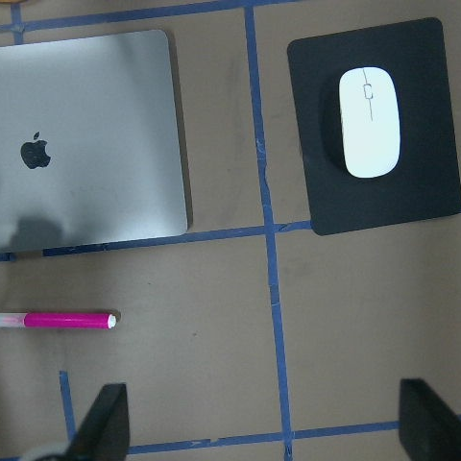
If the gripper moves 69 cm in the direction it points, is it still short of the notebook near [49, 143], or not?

No

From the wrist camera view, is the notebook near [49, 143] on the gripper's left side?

Yes

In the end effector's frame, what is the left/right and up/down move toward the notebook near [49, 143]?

Left 20.2 cm, up 11.4 cm

